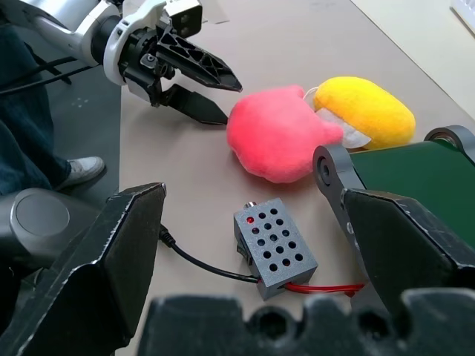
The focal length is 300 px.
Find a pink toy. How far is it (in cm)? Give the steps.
Position in the image: (276, 131)
Opposite edges: (244, 166), (307, 104)
Size in the image = √((307 − 244)² + (166 − 104)²) = 88 px
Real size ≈ 7.8 cm
Distance from the camera = focal length × real size ÷ size in the image = 300 × 7.8 ÷ 88 = 26.6 cm
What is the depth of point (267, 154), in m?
0.242
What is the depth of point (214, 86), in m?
0.268
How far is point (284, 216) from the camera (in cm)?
22.4
